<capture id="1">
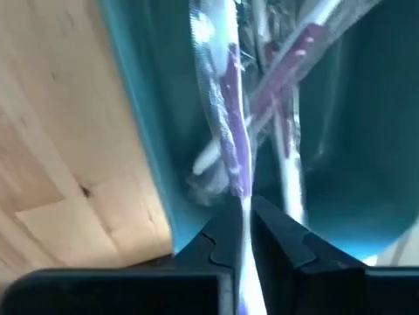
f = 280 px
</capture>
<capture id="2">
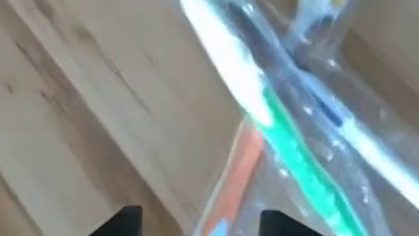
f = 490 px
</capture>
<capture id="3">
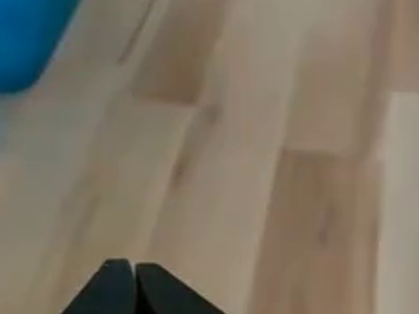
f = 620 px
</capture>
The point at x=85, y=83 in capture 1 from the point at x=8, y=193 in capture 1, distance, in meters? ~0.088m
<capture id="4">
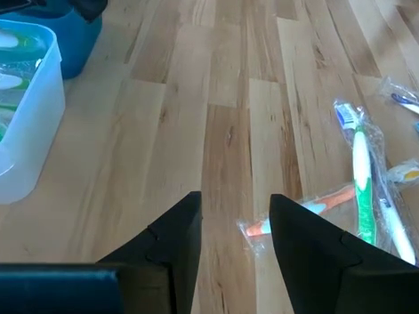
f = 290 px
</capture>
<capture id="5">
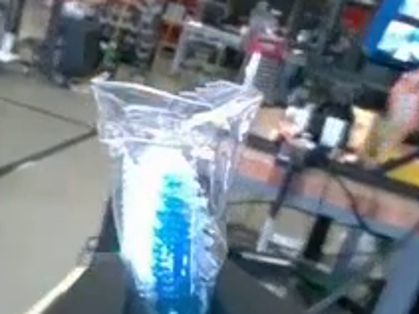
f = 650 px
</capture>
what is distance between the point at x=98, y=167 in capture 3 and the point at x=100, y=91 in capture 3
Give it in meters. ~0.054m
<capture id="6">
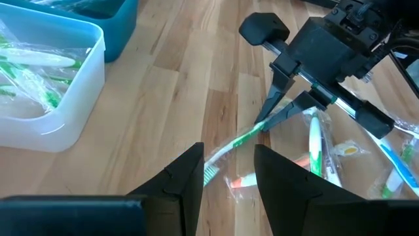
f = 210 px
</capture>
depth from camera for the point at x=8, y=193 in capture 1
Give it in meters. ~0.176m
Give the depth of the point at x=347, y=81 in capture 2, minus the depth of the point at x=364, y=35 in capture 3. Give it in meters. -0.161m
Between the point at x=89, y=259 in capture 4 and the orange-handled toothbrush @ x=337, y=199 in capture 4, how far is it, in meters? ~0.206m
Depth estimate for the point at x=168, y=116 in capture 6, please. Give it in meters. ~0.261m
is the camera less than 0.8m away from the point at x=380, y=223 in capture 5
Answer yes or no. no
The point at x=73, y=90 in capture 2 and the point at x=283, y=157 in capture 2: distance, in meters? ~0.091m
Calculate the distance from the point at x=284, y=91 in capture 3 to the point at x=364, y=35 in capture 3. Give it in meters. ~0.062m
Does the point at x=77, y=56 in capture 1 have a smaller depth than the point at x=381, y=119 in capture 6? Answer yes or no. yes
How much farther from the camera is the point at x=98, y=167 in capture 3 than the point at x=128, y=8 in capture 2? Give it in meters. 0.076m
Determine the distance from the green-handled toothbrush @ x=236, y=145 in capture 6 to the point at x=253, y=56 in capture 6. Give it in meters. ~0.193m
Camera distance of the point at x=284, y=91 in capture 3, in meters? ~0.324m
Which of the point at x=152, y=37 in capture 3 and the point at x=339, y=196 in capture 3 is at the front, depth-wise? the point at x=339, y=196 in capture 3
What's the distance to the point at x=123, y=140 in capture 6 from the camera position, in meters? ~0.230m
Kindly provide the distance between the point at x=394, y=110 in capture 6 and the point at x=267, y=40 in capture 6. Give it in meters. ~0.299m
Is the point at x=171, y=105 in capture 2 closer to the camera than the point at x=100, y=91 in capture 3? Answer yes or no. yes
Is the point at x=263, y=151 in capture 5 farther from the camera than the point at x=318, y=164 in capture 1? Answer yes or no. yes
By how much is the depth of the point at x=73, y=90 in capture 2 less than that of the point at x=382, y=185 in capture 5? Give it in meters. 1.262m
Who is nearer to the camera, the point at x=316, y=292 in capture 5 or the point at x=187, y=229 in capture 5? the point at x=187, y=229 in capture 5
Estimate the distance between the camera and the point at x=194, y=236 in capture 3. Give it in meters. ~0.261m
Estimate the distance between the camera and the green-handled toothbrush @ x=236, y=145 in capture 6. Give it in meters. ~0.258m
